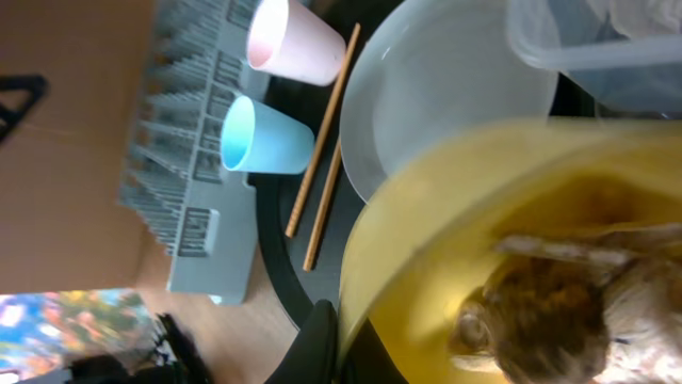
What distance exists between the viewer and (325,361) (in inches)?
2.48

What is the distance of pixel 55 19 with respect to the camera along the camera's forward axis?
2.635ft

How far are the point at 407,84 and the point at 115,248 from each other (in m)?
0.944

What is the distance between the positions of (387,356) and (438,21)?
0.287 metres

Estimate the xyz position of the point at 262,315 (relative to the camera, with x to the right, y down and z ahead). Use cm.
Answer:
(-9.4, 15.5, 43.1)

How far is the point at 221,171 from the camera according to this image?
0.433 m

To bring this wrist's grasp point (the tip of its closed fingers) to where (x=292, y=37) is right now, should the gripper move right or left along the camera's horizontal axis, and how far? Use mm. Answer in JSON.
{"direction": "left", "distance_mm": 42}

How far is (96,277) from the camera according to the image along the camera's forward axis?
90.5 cm

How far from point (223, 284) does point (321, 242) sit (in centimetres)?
17.6

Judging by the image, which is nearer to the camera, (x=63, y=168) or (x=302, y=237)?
(x=302, y=237)

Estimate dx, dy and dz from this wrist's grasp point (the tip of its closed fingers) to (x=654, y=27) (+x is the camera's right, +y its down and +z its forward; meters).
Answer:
(0.150, -0.112, 0.068)

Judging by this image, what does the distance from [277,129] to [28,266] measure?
858mm

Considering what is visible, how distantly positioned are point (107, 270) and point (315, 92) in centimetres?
85.1

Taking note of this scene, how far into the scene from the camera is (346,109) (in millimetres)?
337

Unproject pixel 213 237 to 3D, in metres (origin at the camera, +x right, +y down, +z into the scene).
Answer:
(-0.158, 0.059, 0.439)

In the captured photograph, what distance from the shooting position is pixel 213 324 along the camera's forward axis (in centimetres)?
53.8

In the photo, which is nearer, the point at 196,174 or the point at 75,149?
the point at 196,174

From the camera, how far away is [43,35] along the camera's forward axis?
0.792 meters

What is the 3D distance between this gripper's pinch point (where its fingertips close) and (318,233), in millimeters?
270

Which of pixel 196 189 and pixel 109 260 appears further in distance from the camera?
pixel 109 260

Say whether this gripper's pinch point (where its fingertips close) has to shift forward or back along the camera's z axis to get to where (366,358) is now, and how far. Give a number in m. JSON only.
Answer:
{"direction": "back", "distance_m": 0.033}

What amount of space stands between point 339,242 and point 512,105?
19.3 cm

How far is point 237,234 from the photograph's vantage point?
0.453m

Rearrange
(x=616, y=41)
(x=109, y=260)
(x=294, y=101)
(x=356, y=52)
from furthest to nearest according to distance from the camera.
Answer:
(x=109, y=260), (x=294, y=101), (x=356, y=52), (x=616, y=41)

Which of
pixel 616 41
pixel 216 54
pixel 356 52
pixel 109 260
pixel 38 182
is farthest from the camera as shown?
pixel 109 260

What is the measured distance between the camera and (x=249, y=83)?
0.427 m

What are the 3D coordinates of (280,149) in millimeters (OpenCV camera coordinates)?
(-59, -42, 356)
